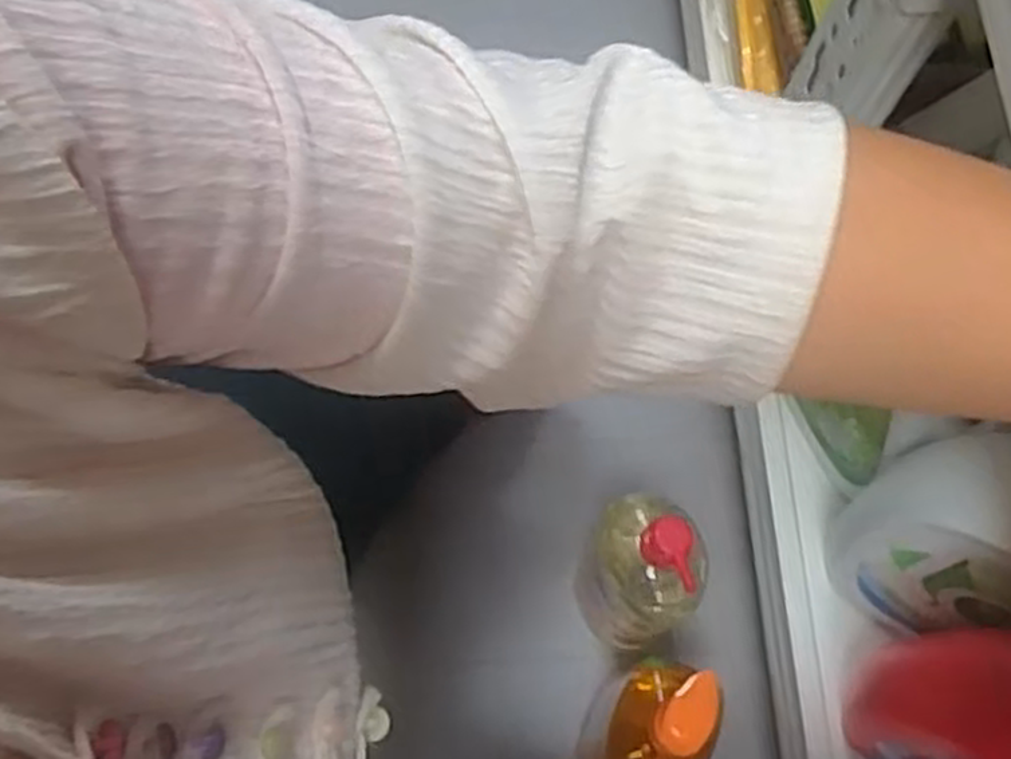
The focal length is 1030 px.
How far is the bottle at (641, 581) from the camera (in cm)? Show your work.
Edge pixels: (636, 493), (636, 650)
Actual size ~ 12.4 cm
Size in pixels = 650 - 493 = 157 px
Depth = focal length * actual size / size in pixels = 1030 * 12.4 / 157 = 81.4 cm
